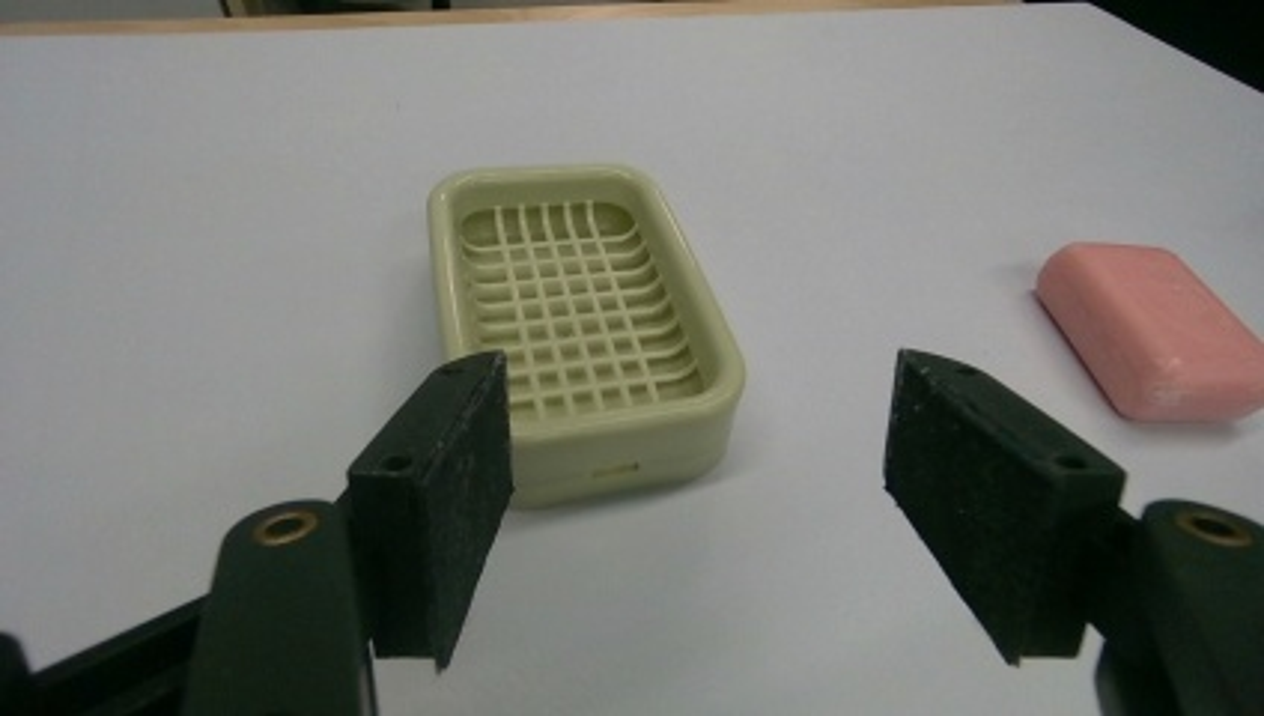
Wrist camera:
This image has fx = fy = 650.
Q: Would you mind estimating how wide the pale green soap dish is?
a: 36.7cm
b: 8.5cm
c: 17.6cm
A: b
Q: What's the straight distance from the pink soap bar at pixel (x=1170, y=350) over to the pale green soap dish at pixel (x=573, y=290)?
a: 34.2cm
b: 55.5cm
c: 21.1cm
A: c
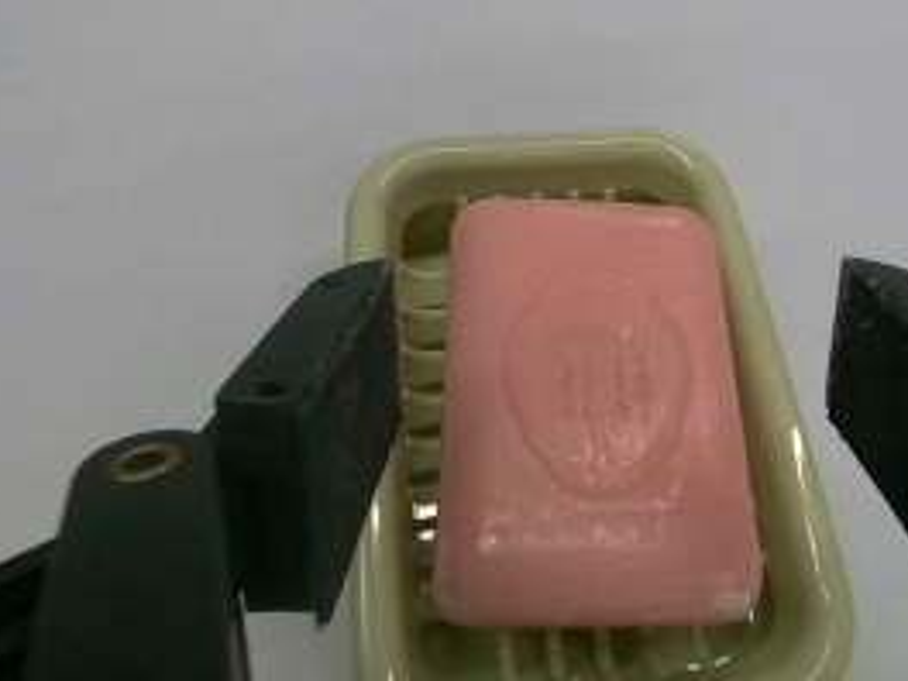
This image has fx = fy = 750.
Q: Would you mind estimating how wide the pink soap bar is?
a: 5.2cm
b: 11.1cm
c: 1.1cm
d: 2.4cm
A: a
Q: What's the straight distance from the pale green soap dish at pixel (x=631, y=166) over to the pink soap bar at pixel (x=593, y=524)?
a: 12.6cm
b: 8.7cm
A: b
